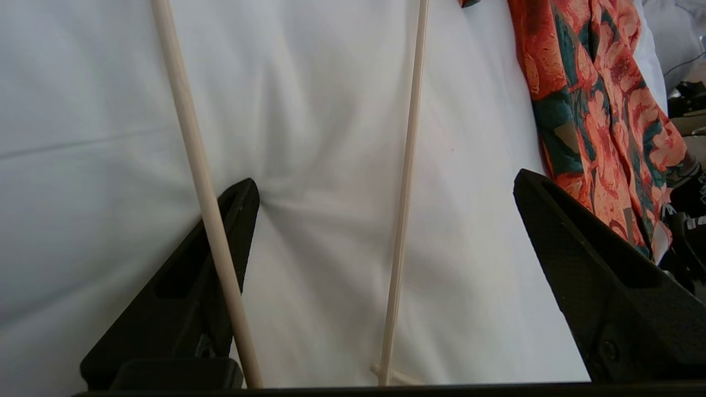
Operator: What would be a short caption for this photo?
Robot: Thin wooden sticks over white fabric
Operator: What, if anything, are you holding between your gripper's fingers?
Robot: Nothing appears to be gripped.
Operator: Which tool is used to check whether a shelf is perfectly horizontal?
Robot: A spirit level.
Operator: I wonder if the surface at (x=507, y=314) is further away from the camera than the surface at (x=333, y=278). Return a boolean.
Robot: True
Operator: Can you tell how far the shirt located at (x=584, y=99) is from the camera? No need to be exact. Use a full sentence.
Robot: The camera's distance to the shirt located at (x=584, y=99) comes out to 320mm.
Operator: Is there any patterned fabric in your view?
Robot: Yes, at the upper right.
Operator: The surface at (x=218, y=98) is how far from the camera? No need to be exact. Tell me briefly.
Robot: The surface at (x=218, y=98) sits 88mm from the camera.
